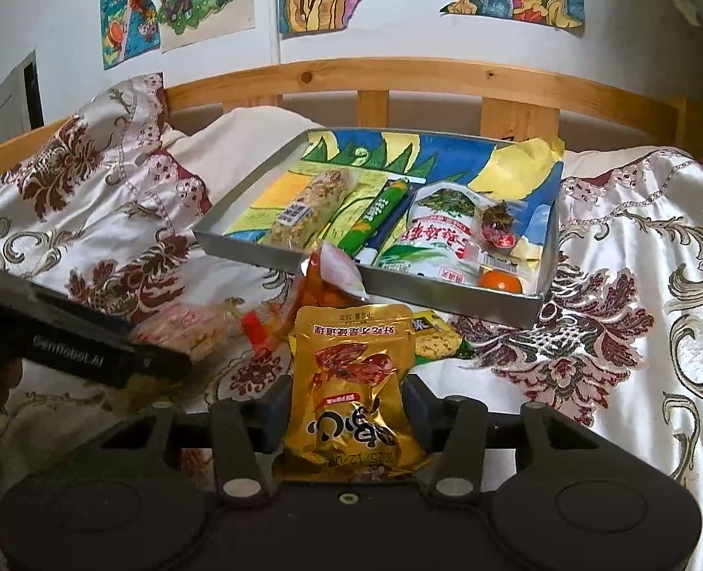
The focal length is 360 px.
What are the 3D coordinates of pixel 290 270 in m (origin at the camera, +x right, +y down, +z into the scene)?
(-0.055, -0.014, 0.328)

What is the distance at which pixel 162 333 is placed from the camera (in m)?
0.22

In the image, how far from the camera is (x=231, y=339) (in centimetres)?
25.9

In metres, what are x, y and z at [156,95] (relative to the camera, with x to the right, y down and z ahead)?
(-0.374, -0.369, 0.555)

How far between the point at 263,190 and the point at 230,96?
10.53 inches

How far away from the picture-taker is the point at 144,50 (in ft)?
2.02

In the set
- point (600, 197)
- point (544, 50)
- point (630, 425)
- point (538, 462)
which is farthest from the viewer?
point (544, 50)

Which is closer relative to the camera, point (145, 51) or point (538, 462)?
point (538, 462)

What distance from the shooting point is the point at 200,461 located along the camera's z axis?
143mm

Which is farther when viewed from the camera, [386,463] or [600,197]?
[600,197]

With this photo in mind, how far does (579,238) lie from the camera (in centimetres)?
29.3

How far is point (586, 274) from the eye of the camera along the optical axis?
0.25 metres

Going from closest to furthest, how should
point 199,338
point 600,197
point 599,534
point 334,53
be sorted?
point 599,534 < point 199,338 < point 600,197 < point 334,53

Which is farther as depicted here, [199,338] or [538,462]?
[199,338]

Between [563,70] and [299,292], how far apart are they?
0.54 metres

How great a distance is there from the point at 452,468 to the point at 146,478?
5.7 centimetres

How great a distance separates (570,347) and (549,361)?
0.059 ft

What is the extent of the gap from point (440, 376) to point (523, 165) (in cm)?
30.4

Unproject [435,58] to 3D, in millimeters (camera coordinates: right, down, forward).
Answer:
(122, -332, 444)

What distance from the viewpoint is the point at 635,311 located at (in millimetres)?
196

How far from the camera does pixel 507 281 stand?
245 mm

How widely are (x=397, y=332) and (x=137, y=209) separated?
382mm

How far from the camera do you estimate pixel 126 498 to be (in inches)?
1.75
